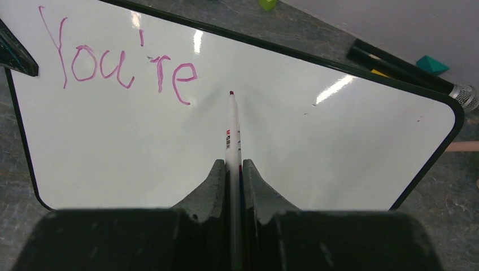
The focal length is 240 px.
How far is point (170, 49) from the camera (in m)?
0.208
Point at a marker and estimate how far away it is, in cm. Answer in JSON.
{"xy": [231, 156], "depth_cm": 13.8}
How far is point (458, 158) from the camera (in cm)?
42.7
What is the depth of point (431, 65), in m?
0.451
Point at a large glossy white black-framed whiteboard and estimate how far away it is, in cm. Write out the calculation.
Location: (346, 135)
Edges: (14, 104), (458, 105)
Span in pixels = √((458 − 14)² + (105 − 104)²) = 444 px
Actual span ≈ 42.6 cm
Depth = focal length × actual span ÷ span in pixels = 240 × 42.6 ÷ 444 = 23.0 cm
